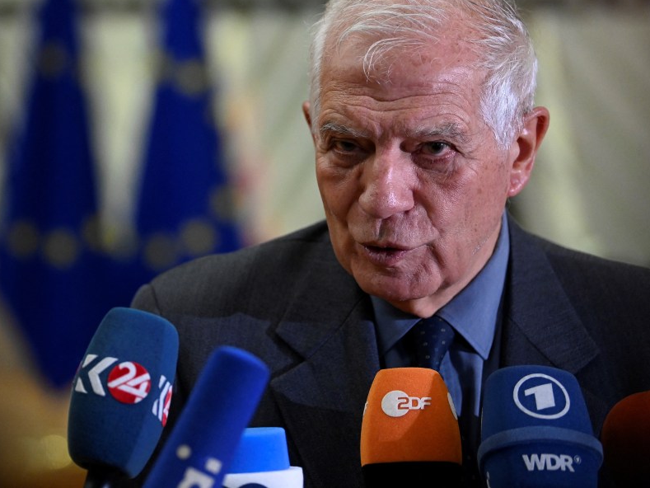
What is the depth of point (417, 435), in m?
1.881
